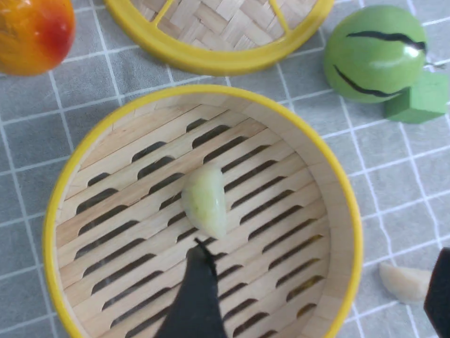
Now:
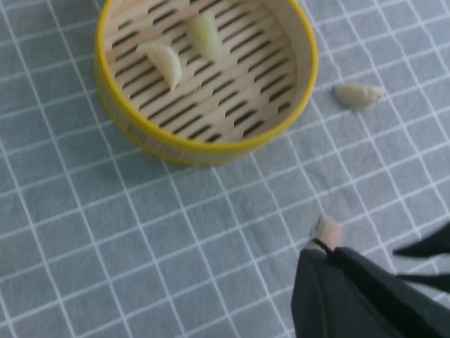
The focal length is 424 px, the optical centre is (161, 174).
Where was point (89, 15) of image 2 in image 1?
[56, 150]
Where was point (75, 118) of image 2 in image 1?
[18, 303]
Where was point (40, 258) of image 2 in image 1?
out of view
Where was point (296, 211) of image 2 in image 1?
out of view
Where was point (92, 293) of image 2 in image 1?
out of view
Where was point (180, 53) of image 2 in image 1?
[170, 223]
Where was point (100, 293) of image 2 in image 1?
out of view
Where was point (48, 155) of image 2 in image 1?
out of view
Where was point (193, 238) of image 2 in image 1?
out of view
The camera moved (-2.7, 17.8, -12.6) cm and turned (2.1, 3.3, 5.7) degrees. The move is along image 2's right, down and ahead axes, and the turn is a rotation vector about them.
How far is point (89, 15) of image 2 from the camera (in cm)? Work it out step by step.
Match in image 1: (56, 150)
Lens distortion: small
Without the rotation = (56, 150) rotated by (-2.1, -3.3, -5.7) degrees = (29, 177)
Parallax in y = 177 - 15 = 162 px
Pixels from centre = 177 - 174 = 3 px
Depth = (focal length * move down - pixels from centre * move ahead) / parallax = (424 * 17.8 - 3 * (-12.6)) / 162 = (7547.2 - (-37.8)) / 162 = 7585 / 162 = 46.8 cm
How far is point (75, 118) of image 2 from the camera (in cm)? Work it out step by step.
Match in image 1: (18, 303)
Lens distortion: small
Without the rotation = (18, 303) rotated by (-2.1, -3.3, -5.7) degrees = (3, 338)
Parallax in y = 338 - 118 = 220 px
Pixels from centre = 338 - 174 = 164 px
Depth = (focal length * move down - pixels from centre * move ahead) / parallax = (424 * 17.8 - 164 * (-12.6)) / 220 = (7547.2 - (-2066.4)) / 220 = 9613.6 / 220 = 43.7 cm
